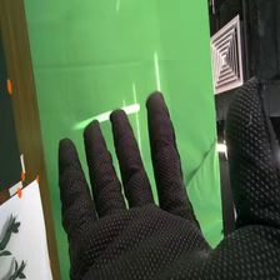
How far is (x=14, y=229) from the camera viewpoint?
0.257 metres
